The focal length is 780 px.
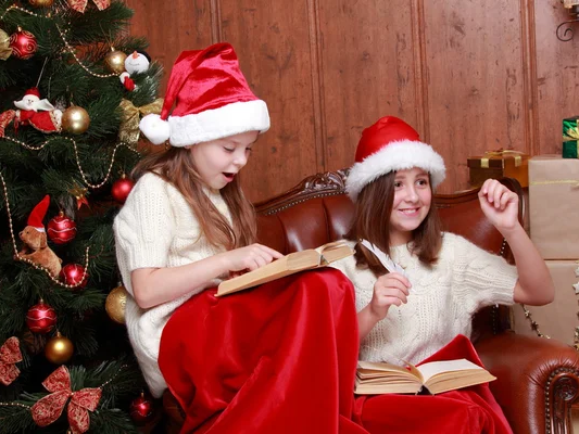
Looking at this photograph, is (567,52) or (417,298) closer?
(417,298)

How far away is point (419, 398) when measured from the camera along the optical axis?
5.44ft

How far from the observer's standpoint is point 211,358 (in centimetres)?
167

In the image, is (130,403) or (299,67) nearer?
(130,403)

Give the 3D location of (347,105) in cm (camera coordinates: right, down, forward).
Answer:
(22, -43, 303)

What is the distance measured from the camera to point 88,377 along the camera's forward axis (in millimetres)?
2111

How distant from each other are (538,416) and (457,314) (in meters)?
0.38

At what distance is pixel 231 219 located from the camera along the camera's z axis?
1.99m

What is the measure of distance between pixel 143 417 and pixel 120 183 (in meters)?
0.65

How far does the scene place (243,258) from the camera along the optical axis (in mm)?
1696

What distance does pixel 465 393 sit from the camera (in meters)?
1.73

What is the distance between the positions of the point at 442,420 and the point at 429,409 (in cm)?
4

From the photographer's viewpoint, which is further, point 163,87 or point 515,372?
point 163,87

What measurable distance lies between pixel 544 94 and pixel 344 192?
91 centimetres

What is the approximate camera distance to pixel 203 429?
1657 millimetres

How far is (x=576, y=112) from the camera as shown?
2.82 metres

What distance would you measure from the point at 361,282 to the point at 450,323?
10.2 inches

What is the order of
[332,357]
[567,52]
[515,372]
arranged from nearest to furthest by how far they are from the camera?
[332,357], [515,372], [567,52]

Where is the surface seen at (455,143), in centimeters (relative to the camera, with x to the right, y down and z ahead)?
(63, -28, 295)

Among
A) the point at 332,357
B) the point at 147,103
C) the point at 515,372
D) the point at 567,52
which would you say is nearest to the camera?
the point at 332,357

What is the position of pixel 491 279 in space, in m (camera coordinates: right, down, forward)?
(0.52, 0.16, 2.02)

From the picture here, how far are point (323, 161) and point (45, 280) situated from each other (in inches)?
53.5

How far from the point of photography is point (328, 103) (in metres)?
3.05
